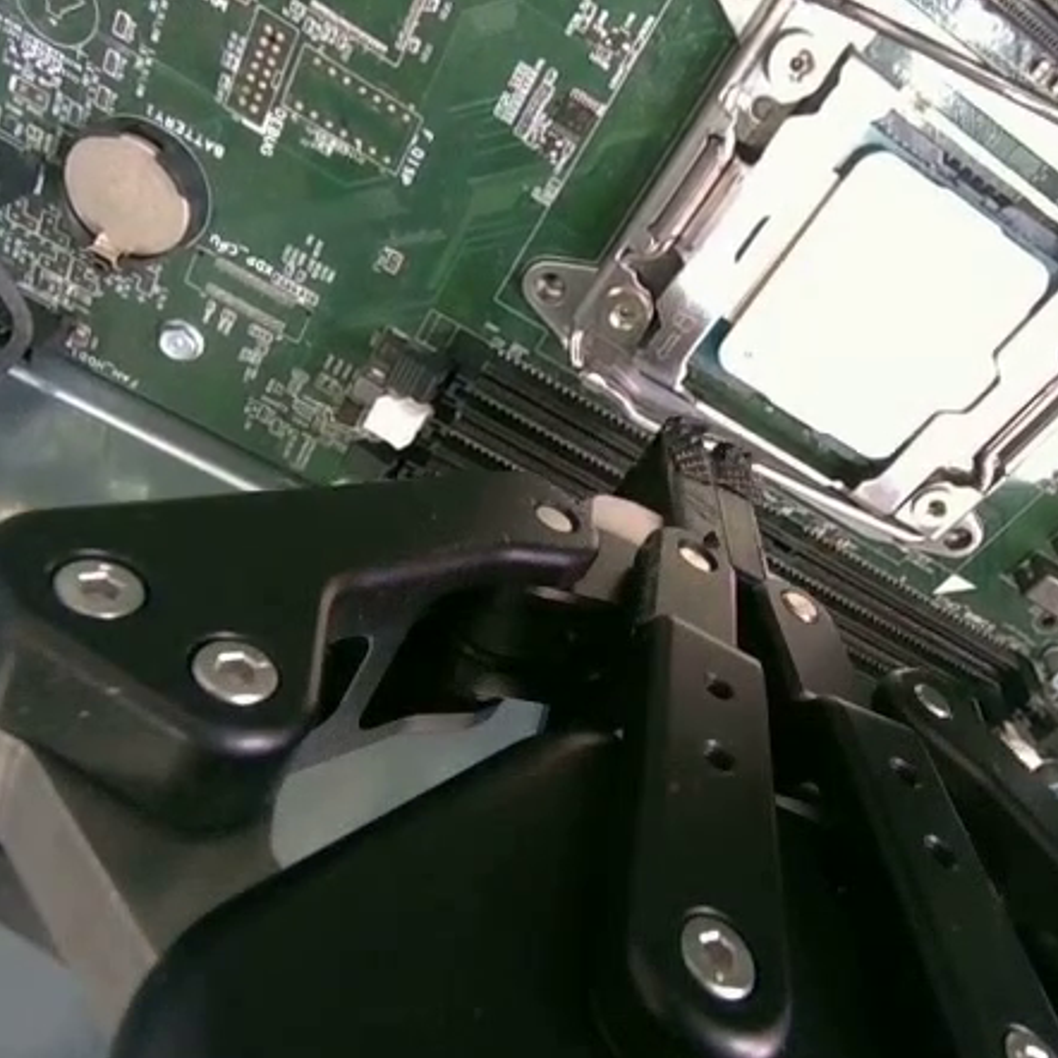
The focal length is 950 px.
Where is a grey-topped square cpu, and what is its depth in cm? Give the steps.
Position in the image: (884, 283)
Edge pixels: (811, 424), (968, 204)
Size in pixels = sqrt((968 - 811)^2 + (424 - 204)^2) = 270 px
Real size: about 4.3 cm
Depth = focal length * real size / size in pixels = 950 * 4.3 / 270 = 15.1 cm
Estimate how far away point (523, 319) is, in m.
0.168
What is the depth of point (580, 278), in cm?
16.1
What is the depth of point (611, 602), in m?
0.113
